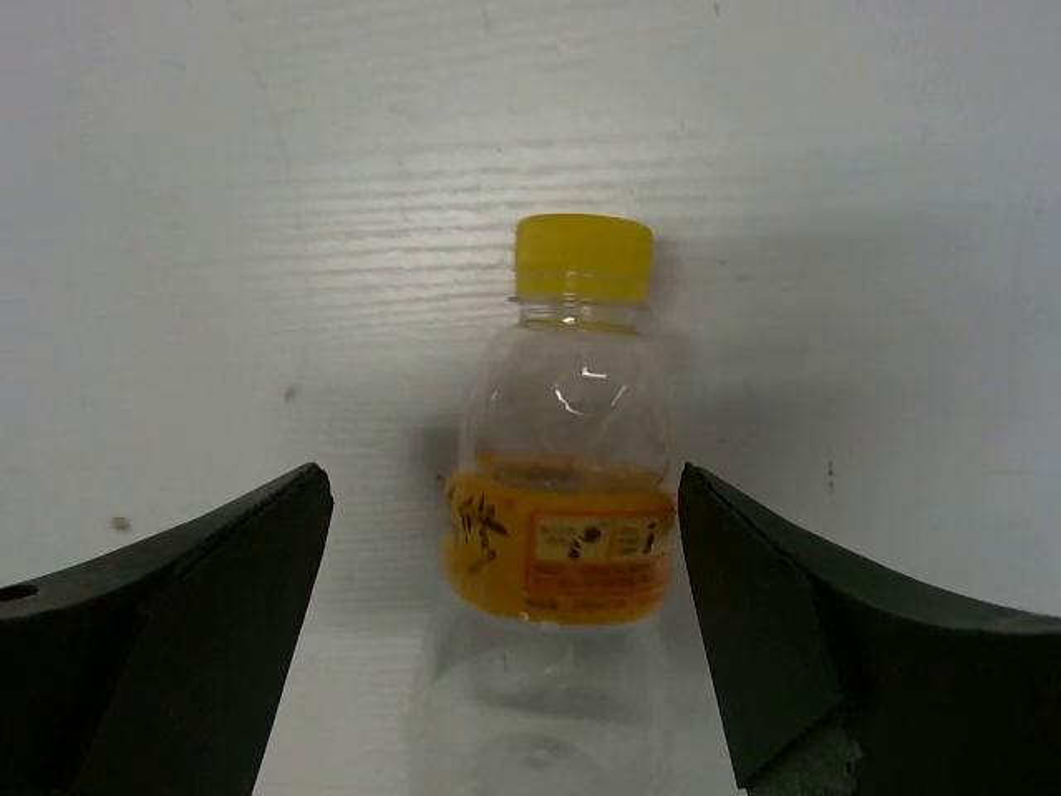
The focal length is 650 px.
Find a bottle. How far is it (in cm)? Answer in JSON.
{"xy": [539, 692], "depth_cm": 20.2}
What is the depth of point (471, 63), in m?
0.165
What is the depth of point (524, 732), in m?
0.206
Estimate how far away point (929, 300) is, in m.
0.167
